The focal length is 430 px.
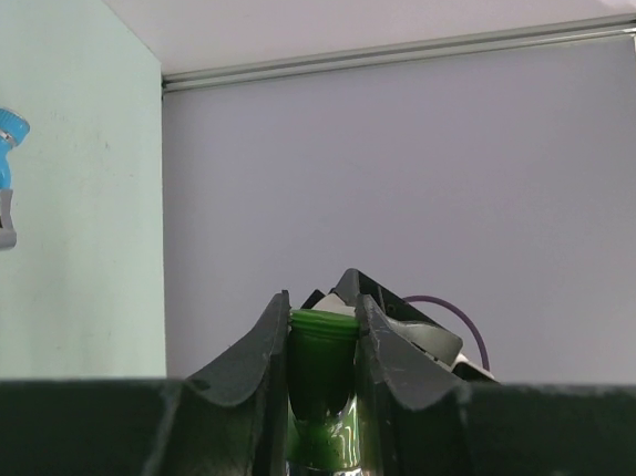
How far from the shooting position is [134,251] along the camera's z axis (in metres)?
0.736

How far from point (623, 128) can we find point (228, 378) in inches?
37.78

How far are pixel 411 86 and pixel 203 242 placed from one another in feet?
1.744

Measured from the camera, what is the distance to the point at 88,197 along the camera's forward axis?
630 millimetres

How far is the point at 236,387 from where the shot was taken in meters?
0.076

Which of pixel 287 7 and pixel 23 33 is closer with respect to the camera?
pixel 23 33

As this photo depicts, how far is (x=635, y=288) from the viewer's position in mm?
760

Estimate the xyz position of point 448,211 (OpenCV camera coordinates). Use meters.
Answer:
(0.252, -0.050, 0.832)

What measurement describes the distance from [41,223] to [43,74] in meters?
0.194

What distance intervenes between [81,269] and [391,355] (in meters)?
0.611

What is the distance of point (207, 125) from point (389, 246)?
464mm

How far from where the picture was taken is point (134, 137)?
30.31 inches

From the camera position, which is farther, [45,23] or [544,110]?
[544,110]

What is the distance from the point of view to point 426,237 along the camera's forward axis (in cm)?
83.3

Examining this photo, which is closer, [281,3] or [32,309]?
[32,309]

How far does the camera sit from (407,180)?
2.800 feet

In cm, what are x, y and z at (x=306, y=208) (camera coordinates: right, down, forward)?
(-2.3, -5.9, 87.9)

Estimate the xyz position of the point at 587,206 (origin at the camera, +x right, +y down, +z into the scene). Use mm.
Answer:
(505, -59, 792)

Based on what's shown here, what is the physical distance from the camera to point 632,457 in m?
0.030

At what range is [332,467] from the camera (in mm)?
126

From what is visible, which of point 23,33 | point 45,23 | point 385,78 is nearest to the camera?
point 23,33

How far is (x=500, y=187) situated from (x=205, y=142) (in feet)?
1.998

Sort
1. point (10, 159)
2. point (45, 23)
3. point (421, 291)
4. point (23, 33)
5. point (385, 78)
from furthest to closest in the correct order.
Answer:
point (385, 78), point (421, 291), point (45, 23), point (23, 33), point (10, 159)
